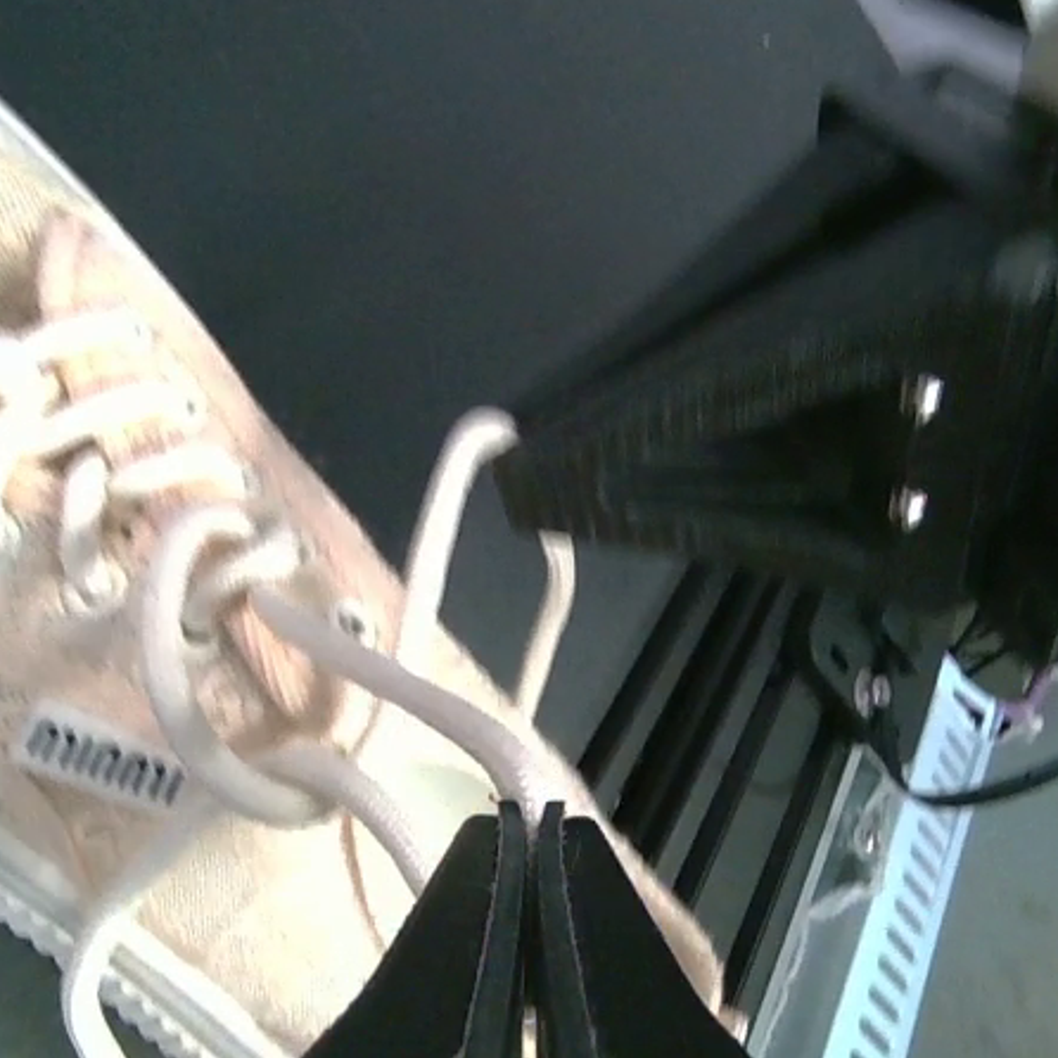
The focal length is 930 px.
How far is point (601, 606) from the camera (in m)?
0.27
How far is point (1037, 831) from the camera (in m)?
0.39
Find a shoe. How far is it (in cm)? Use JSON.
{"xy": [96, 665], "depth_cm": 13.1}
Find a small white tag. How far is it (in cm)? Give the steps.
Location: (79, 750)
Edges: (23, 729), (180, 791)
Size in the image = sqrt((180 - 23)^2 + (791 - 729)^2) = 169 px
Physical size: about 2.3 cm
Depth = focal length * physical size / size in the image = 930 * 2.3 / 169 = 12.7 cm
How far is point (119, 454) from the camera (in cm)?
14.1
